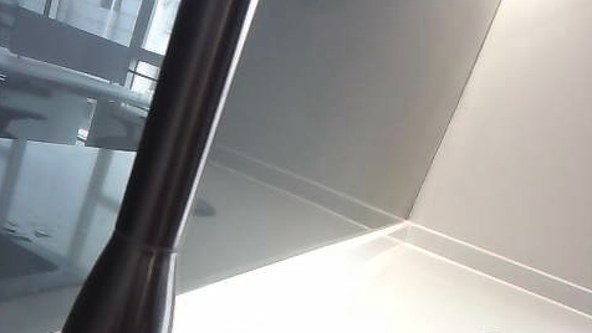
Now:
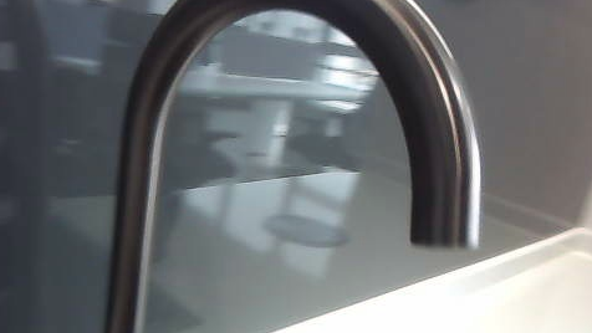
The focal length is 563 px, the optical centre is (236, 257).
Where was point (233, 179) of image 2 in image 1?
hidden
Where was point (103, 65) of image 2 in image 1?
out of view
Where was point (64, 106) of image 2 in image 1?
out of view
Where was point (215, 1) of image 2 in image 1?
out of view
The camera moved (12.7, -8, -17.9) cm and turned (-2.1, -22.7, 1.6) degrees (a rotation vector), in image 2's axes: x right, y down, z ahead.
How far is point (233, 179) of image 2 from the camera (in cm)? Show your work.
In image 1: hidden, so can't triangulate
Depth by eye ~ 51.4 cm
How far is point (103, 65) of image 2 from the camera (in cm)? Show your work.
In image 1: out of view, so can't triangulate
Depth by eye ~ 38.1 cm
